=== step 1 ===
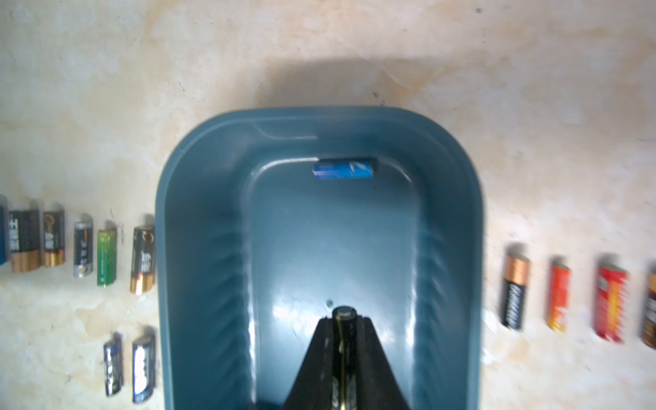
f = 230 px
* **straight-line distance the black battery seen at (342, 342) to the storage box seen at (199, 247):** 11 centimeters
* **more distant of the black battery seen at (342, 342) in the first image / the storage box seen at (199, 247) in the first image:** the storage box
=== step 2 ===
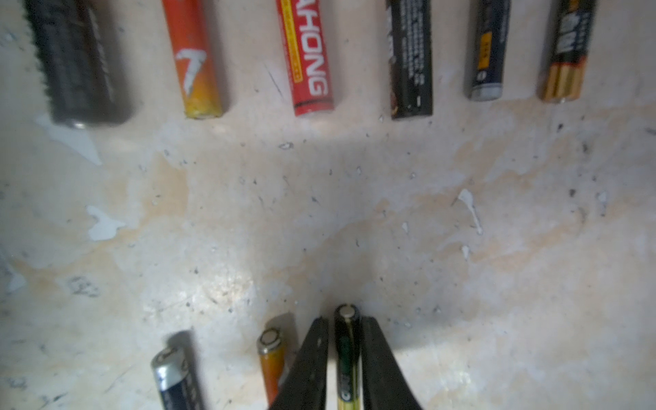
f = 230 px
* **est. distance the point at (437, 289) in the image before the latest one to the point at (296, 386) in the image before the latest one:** 13 centimeters
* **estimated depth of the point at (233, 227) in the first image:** 18 centimeters
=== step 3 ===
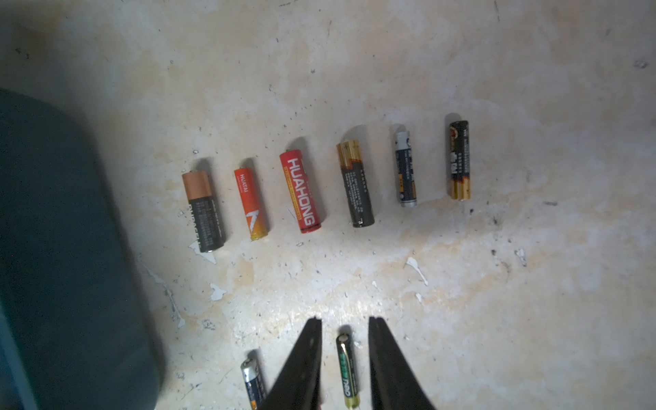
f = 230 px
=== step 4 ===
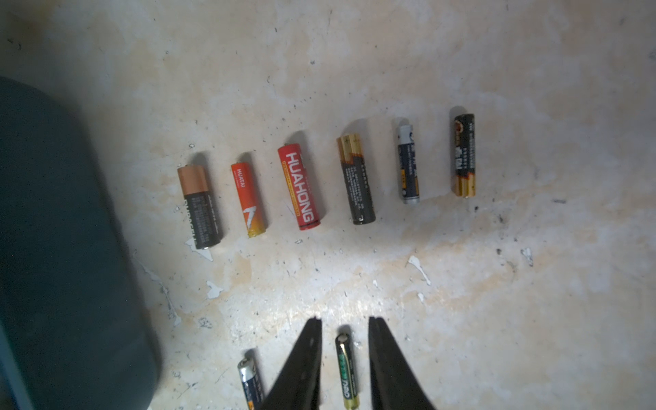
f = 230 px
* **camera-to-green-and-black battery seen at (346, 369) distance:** 15 centimeters
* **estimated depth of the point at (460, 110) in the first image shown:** 17 centimeters
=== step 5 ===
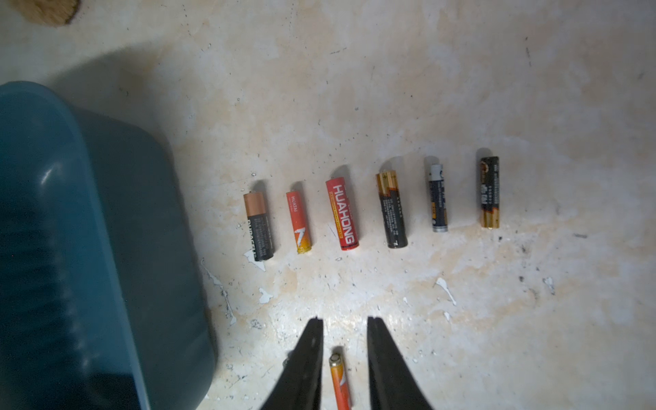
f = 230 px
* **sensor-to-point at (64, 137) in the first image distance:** 19 centimeters
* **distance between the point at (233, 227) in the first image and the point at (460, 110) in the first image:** 19 centimeters
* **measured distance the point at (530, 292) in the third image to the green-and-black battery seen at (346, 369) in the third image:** 13 centimeters
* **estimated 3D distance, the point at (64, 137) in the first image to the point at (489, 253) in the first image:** 35 centimeters
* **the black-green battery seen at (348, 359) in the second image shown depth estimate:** 9 centimeters
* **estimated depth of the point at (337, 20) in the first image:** 17 centimeters
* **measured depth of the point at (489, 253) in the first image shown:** 17 centimeters
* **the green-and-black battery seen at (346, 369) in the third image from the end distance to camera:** 15 centimeters
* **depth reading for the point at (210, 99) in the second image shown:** 7 centimeters
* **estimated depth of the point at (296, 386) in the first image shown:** 6 centimeters
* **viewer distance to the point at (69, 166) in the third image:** 15 centimeters
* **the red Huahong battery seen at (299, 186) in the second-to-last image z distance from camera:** 13 centimeters
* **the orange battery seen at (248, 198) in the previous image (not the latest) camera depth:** 14 centimeters
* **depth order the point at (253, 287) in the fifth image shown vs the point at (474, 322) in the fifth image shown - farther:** the point at (253, 287) in the fifth image shown
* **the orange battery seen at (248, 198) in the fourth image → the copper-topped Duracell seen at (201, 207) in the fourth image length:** 3 centimeters
